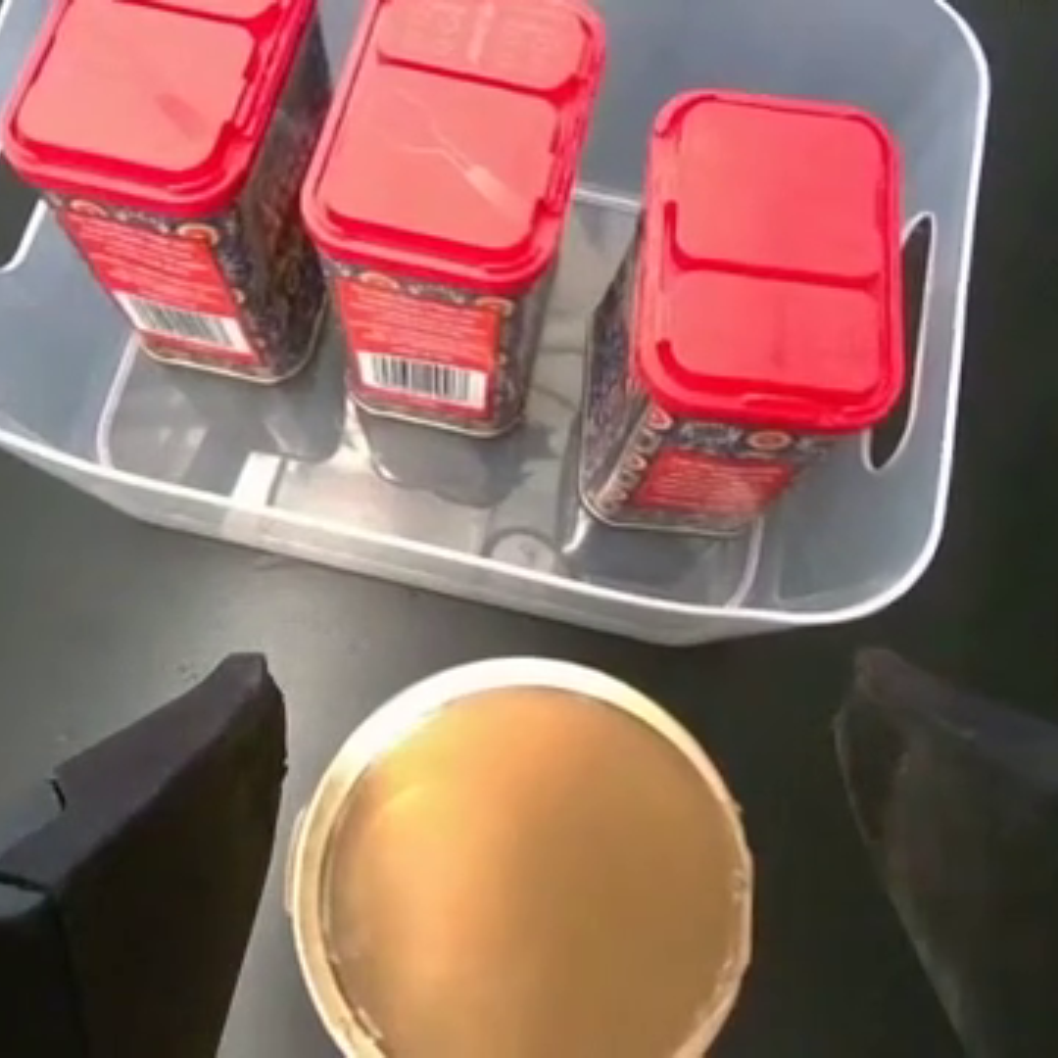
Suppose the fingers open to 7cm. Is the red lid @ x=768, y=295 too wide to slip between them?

No.

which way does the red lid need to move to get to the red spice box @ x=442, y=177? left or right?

Left.

